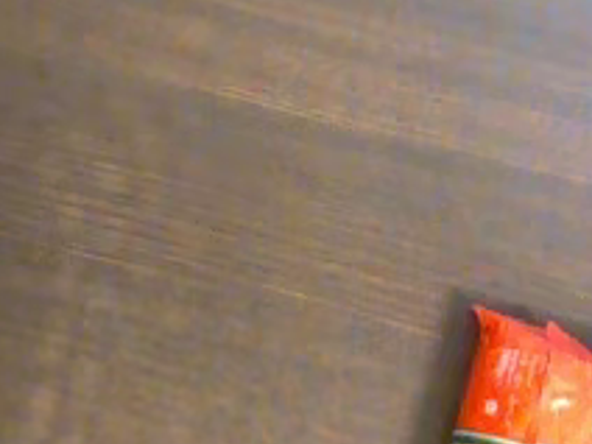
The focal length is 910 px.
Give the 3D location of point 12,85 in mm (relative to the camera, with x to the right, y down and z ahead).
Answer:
(-157, -77, 486)

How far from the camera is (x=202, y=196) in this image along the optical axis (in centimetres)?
47.8

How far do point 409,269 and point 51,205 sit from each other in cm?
18.5

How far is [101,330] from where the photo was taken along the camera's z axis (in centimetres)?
44.5

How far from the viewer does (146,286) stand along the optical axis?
0.46 meters

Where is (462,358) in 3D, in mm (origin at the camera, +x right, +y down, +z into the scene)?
(77, 66, 466)

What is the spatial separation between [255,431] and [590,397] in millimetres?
147

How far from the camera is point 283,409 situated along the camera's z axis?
1.457ft

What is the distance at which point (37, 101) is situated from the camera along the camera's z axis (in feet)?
1.59

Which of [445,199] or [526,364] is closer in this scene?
[526,364]

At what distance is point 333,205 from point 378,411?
107 millimetres

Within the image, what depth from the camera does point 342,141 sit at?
1.641ft

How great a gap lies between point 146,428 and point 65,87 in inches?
7.56

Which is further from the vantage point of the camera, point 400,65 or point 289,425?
point 400,65

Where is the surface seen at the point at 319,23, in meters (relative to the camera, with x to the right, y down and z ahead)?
(0.011, -0.111, 0.525)

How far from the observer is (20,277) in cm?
44.8

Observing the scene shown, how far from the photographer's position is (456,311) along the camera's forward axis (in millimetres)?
475

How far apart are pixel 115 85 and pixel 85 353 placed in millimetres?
151

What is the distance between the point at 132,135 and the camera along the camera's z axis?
485mm

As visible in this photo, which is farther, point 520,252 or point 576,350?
point 520,252

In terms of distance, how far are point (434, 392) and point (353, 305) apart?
55mm
